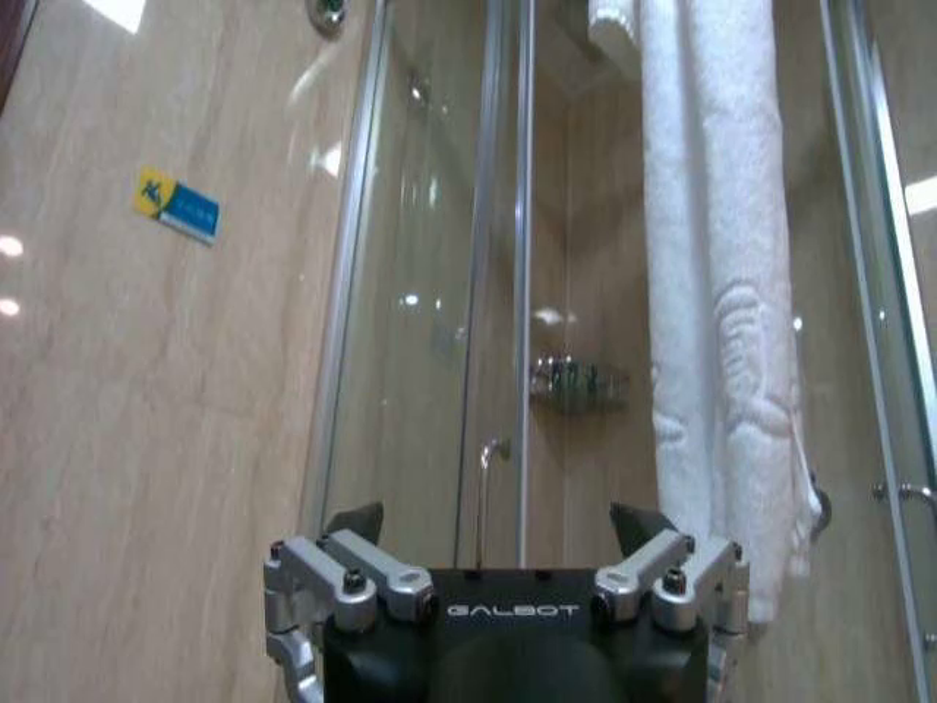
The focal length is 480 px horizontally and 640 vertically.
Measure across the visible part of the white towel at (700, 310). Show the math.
Real span ≈ 14.2 cm
Edges: (650, 314), (789, 305)
Span in the image = √((789 - 650)² + (314 - 305)²) = 139 px
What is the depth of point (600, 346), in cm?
143.4
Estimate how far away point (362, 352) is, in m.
0.930
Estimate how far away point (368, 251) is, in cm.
98.5
